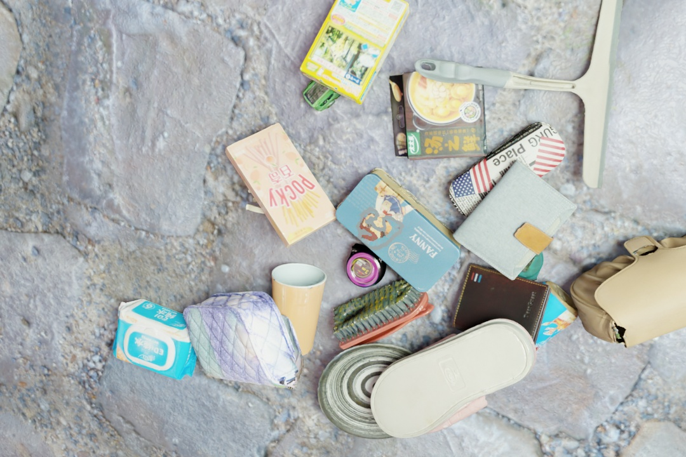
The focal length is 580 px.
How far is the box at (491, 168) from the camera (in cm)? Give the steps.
Edge pixels: (454, 205), (559, 135)
Physical size: about 16.7 cm
Apparent size = sqrt((559 - 454)^2 + (205 - 135)^2) = 126 px
Distance from the camera = focal length * physical size / apparent size = 580 * 16.7 / 126 = 76.9 cm
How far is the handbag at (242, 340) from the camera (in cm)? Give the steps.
Edge pixels: (190, 340), (298, 341)
Physical size: about 15.5 cm
Apparent size = sqrt((298 - 190)^2 + (341 - 340)^2) = 108 px
Distance from the camera = focal length * physical size / apparent size = 580 * 15.5 / 108 = 83.2 cm
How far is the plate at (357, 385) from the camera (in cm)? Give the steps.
Edge pixels: (367, 343), (367, 438)
Physical size: about 14.2 cm
Apparent size = 438 - 343 = 95 px
Distance from the camera = focal length * physical size / apparent size = 580 * 14.2 / 95 = 86.7 cm
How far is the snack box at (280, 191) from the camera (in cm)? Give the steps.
Edge pixels: (251, 134), (312, 232)
Physical size: about 15.8 cm
Apparent size = sqrt((312 - 251)^2 + (232 - 134)^2) = 115 px
Distance from the camera = focal length * physical size / apparent size = 580 * 15.8 / 115 = 79.7 cm
